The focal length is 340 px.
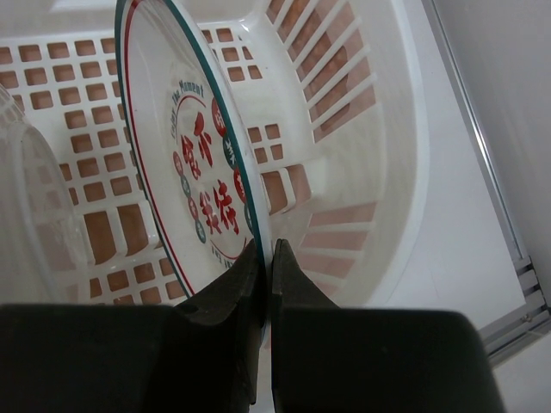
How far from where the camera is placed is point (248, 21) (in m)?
0.35

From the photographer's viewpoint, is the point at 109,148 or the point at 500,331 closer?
the point at 109,148

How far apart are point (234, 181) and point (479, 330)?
0.39 m

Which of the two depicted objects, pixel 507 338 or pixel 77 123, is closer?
pixel 77 123

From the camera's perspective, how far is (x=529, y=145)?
445 mm

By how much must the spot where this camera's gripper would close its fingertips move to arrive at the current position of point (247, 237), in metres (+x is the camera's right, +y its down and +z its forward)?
(-0.011, -0.003, 0.014)

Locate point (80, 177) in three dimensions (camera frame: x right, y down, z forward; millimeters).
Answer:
(-174, -23, 288)

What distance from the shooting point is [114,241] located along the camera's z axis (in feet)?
0.85

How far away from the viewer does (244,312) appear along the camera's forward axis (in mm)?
71

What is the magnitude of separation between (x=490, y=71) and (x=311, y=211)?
0.36 metres

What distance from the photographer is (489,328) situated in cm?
41.0

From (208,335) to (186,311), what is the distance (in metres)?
0.03

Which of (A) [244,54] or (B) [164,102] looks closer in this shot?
(B) [164,102]

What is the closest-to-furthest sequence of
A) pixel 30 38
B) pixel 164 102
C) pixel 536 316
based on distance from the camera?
pixel 164 102
pixel 30 38
pixel 536 316

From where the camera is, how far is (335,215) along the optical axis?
11.05 inches

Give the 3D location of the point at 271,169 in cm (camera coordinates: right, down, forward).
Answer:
(-1.1, -3.5, 33.6)

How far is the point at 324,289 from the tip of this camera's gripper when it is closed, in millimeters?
91

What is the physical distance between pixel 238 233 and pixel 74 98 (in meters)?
0.23

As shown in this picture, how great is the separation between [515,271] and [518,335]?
0.08 m

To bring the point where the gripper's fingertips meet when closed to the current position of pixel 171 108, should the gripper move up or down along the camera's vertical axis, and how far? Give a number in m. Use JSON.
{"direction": "up", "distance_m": 0.075}

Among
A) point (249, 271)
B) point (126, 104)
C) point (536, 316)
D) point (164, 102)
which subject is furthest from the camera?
point (536, 316)

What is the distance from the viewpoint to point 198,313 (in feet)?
0.23

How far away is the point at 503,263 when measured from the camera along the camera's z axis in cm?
42.9

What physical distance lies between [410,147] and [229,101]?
0.14 metres

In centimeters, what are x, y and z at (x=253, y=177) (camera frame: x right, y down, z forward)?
(-1.0, -0.9, 11.8)

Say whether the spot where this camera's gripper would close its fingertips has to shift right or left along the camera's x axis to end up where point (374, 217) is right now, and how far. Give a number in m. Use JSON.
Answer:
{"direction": "right", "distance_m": 0.068}

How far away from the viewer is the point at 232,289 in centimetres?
8.9
